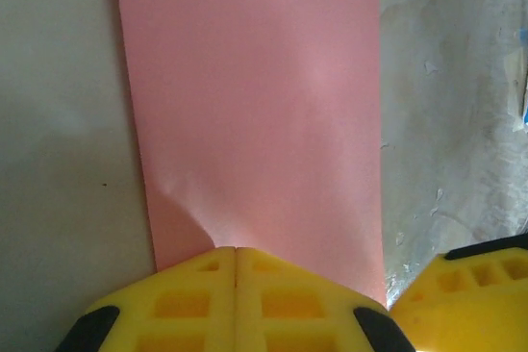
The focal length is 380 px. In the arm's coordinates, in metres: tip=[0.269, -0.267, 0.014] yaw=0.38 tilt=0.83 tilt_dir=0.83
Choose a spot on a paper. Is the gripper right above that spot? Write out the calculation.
Paper: at (248, 68)
Where the gripper would land: (226, 262)
Gap right in the image ≈ 0.005 m
Gap up in the image ≈ 0.048 m
Image right, in the arm's axes = (cos(yaw), sin(yaw)) = (cos(0.38), sin(0.38)) = (0.929, 0.371)
Image up, in the arm's axes = (-sin(yaw), cos(yaw)) = (-0.371, 0.929)
Move = gap right * image right + gap up * image up = 0.005 * (0.929, 0.371) + 0.048 * (-0.371, 0.929) = (-0.013, 0.046) m
Goal = tip + move = (0.269, -0.267) + (-0.013, 0.046) = (0.256, -0.221) m
Length of the move = sqrt((-0.013)^2 + 0.046^2) = 0.048 m
Lined up (within 0.02 m)? 0.048 >= 0.02, so no
